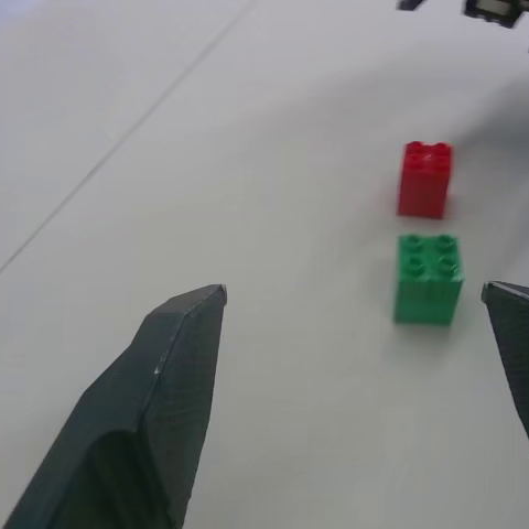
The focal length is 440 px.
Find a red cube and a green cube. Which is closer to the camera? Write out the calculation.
Red cube: at (425, 171), depth: about 27.4 cm
Green cube: at (431, 278), depth: about 21.4 cm
Compare the depths: 21.4 < 27.4
Closer: green cube
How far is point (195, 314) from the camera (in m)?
0.078
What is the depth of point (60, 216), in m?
0.344
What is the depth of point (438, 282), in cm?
21.4
